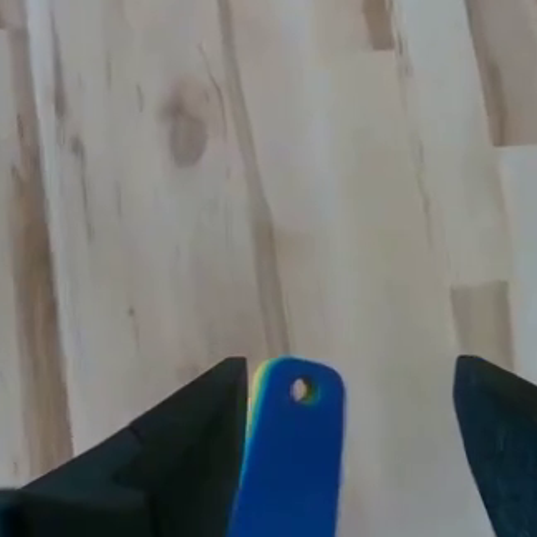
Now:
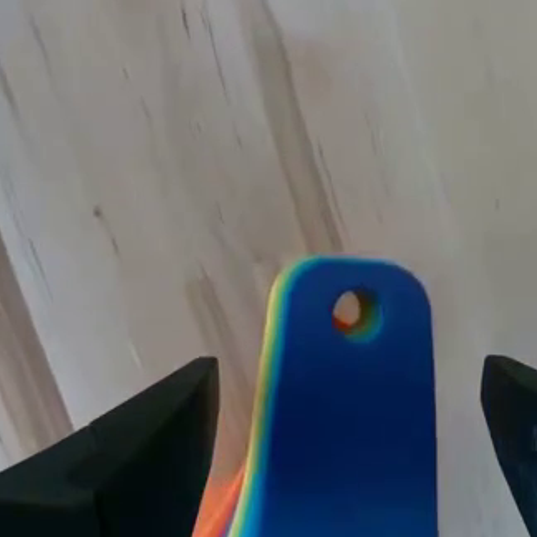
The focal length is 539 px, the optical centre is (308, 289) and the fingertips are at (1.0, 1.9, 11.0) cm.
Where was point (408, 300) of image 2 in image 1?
[333, 388]
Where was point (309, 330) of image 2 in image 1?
[276, 400]
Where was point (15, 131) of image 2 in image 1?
[87, 252]
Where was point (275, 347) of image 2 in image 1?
[256, 409]
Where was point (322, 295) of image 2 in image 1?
[284, 379]
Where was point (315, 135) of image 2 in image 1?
[284, 283]
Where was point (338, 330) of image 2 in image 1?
[292, 401]
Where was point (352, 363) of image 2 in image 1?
[298, 423]
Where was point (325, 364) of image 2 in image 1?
[284, 422]
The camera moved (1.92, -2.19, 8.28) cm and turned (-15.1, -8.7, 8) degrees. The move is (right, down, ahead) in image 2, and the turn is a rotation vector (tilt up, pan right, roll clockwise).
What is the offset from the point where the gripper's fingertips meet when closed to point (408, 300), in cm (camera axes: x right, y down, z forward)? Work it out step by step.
In image 1: (333, 388)
Lens distortion: small
Corrected for the turn = (333, 388) rotated by (15.1, 8.7, -8) degrees = (419, 235)
Parallax in y = 235 − 300 = -65 px
Pixels from centre = 235 − 289 = -54 px
Depth = (focal length × move down − pixels from centre × move ahead) ÷ parallax = (539 × (-2.19) − (-54) × 8.28) ÷ (-65) = (-1180.41 − (-447.12)) ÷ (-65) = -733.29 ÷ (-65) = 11.3 cm
Right of the camera = (x − centre x) × depth ÷ focal length = (408 − 308) × 11.3 ÷ 539 = 2.1 cm
Down from the camera = (y − centre y) × depth ÷ focal length = (300 − 289) × 11.3 ÷ 539 = 0.2 cm
From the fingertips = (right, down, depth) − fingertips = (2.1, 0.2, 11.3) − (1.0, 1.9, 11.0) = (1.1, -1.7, 0.3) cm
Between the fingers? maybe
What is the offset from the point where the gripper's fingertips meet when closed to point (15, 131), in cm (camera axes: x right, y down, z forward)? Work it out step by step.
In image 1: (87, 252)
Lens distortion: small
Corrected for the turn = (87, 252) rotated by (15.1, 8.7, -8) degrees = (157, 135)
Parallax in x = 157 − 15 = 142 px
Pixels from centre = 157 − 308 = -151 px
Depth = (focal length × move right − pixels from centre × move ahead) ÷ parallax = (539 × 1.92 − (-151) × 8.28) ÷ 142 = (1034.88 − (-1250.28)) ÷ 142 = 2285.16 ÷ 142 = 16.1 cm
Right of the camera ≈ -8.9 cm
Down from the camera ≈ -4.8 cm
From the fingertips = (right, down, depth) − fingertips = (-8.9, -4.8, 16.1) − (1.0, 1.9, 11.0) = (-9.9, -6.7, 5.1) cm
Between the fingers? no
